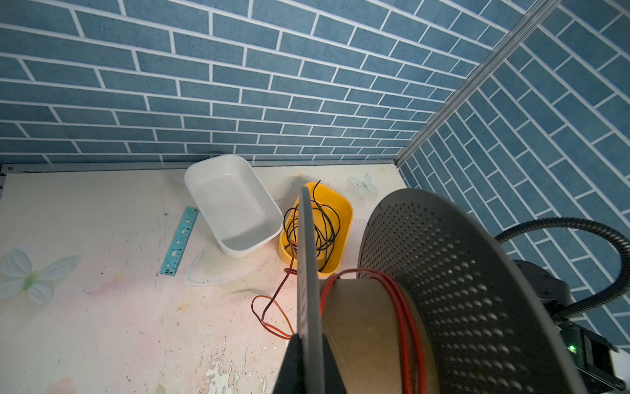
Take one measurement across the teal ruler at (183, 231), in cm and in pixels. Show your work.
Actual size ≈ 15.6 cm
Endpoints: (167, 274), (192, 207)
Size in the image = √((192 − 167)² + (274 − 207)²) = 72 px
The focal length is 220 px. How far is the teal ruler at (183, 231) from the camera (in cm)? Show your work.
Depth = focal length × actual size / size in the image = 220 × 15.6 / 72 = 47.7 cm
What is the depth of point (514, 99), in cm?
62.9
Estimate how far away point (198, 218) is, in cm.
54.1
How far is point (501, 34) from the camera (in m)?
0.60
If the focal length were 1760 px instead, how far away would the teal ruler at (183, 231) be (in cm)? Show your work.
Depth = focal length × actual size / size in the image = 1760 × 15.6 / 72 = 381.3 cm
